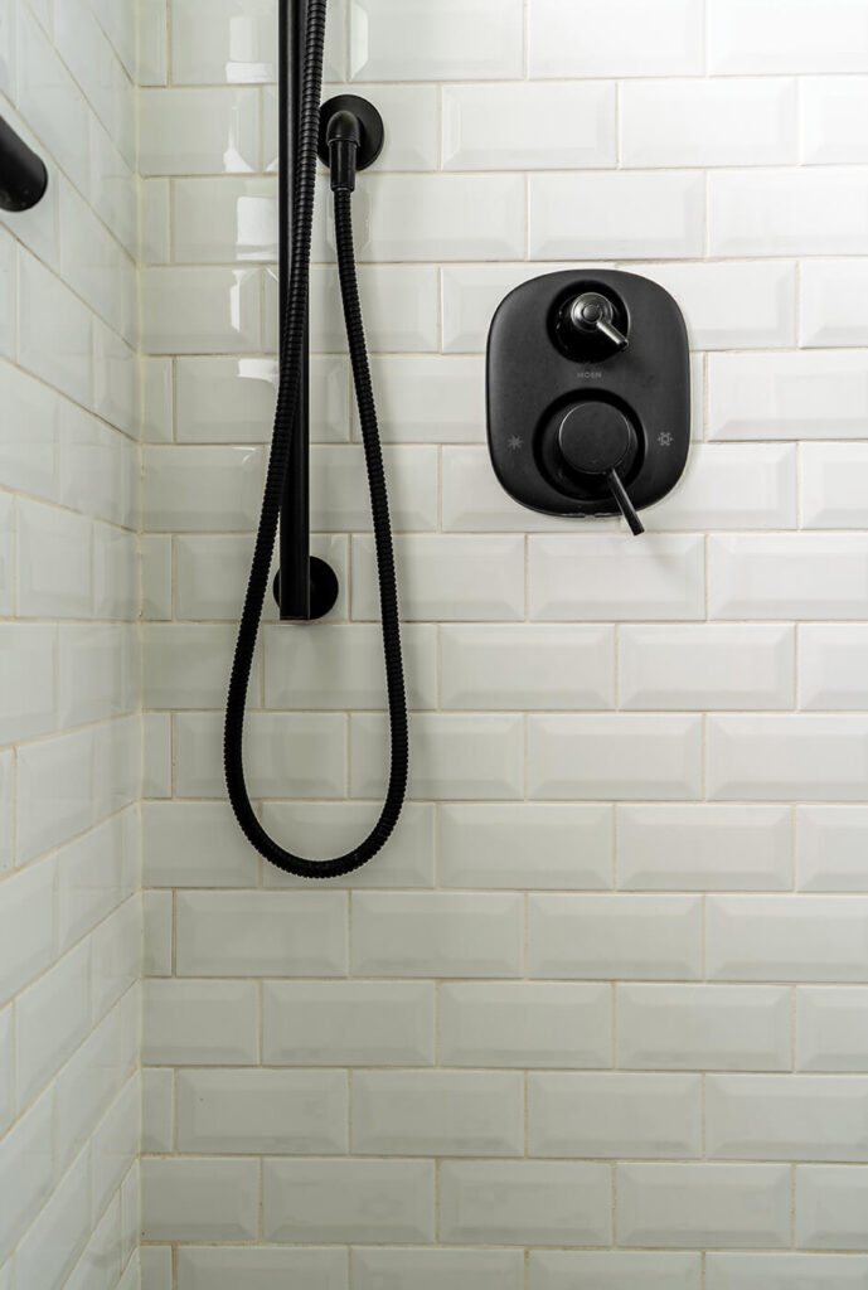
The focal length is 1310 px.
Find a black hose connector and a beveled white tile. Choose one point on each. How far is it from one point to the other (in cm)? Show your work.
Black hose connector: at (343, 150), depth ≈ 108.1 cm
Beveled white tile: at (525, 845), depth ≈ 113.6 cm
Offset in the image plane ≈ 60.3 cm
Depth offset = 113.6 - 108.1 = 5.5 cm
Distance = √(offset in the image plane² + depth offset²) = √(60.3² + 5.5²) = 60.6 cm
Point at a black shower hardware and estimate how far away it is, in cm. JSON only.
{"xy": [588, 393], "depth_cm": 111.9}
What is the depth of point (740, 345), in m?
1.126
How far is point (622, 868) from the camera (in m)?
1.135
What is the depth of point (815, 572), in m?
1.126
